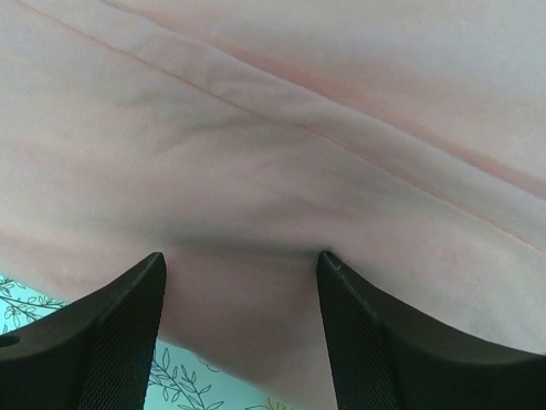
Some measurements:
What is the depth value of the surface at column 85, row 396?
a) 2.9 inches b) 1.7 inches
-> a
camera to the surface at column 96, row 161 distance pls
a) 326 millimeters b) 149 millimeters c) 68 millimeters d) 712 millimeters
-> b
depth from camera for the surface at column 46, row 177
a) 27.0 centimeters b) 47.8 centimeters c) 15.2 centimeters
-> c
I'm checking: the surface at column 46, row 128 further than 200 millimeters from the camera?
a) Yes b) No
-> b
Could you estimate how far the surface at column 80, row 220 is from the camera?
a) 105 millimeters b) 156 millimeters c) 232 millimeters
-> b
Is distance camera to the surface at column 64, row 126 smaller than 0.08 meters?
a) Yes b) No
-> b
